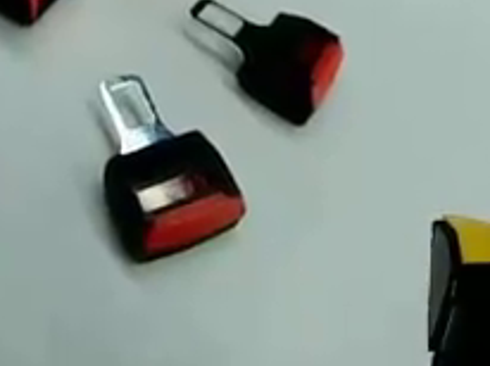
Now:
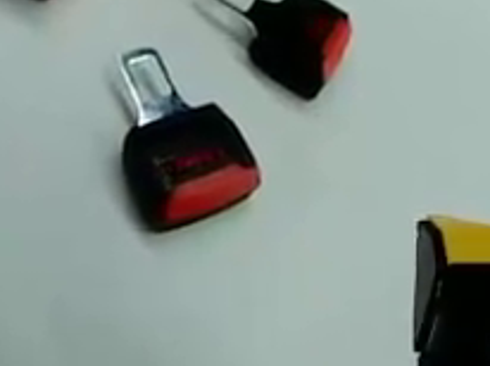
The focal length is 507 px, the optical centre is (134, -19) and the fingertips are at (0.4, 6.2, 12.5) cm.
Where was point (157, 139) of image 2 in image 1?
[139, 167]
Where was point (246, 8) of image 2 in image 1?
[233, 32]
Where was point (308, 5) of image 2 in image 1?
[297, 29]
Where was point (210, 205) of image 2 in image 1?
[194, 235]
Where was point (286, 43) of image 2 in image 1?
[274, 69]
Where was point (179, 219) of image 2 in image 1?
[162, 249]
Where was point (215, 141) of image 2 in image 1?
[198, 169]
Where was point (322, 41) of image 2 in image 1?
[311, 66]
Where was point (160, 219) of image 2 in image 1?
[142, 250]
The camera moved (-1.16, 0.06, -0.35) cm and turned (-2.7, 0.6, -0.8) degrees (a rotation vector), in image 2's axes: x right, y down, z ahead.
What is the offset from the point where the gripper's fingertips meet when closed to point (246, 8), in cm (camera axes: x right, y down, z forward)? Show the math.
Same point in image 1: (233, 32)
Lens distortion: small
Corrected for the turn = (233, 32) rotated by (2.7, -0.6, 0.8) degrees = (227, 9)
Parallax in x = 227 - 246 = -19 px
Pixels from centre = 227 - 134 = 93 px
Depth = (focal length * move right - pixels from centre * move ahead) / parallax = (507 * (-1.16) - 93 * (-0.35)) / (-19) = (-588.12 - (-32.55)) / (-19) = -555.57 / (-19) = 29.2 cm
Right of the camera = (x - centre x) * depth / focal length = (246 - 134) * 29.2 / 507 = 6.5 cm
Down from the camera = (y - centre y) * depth / focal length = (8 - (-19)) * 29.2 / 507 = 1.6 cm
From the fingertips = (right, down, depth) - fingertips = (6.5, 1.6, 29.2) - (0.4, 6.2, 12.5) = (6.1, -4.6, 16.7) cm
If I closed now, would that point be between the fingertips? no
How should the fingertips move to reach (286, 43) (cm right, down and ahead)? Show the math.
Same point in image 1: (274, 69)
Lens distortion: small
Corrected for the turn = (274, 69) rotated by (2.7, -0.6, 0.8) degrees = (266, 46)
Parallax in x = 266 - 286 = -20 px
Pixels from centre = 266 - 134 = 132 px
Depth = (focal length * move right - pixels from centre * move ahead) / parallax = (507 * (-1.16) - 132 * (-0.35)) / (-20) = (-588.12 - (-46.2)) / (-20) = -541.92 / (-20) = 27.1 cm
Right of the camera: about 8.4 cm
Down from the camera: about 3.4 cm
From the fingertips = (right, down, depth) - fingertips = (8.4, 3.4, 27.1) - (0.4, 6.2, 12.5) = (8.0, -2.8, 14.6) cm
If I closed now, would that point be between the fingertips? no
